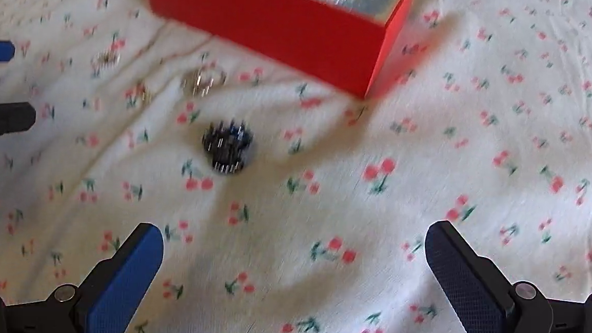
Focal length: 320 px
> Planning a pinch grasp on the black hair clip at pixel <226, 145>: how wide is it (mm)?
23 mm
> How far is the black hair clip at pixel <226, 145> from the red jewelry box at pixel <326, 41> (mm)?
74 mm
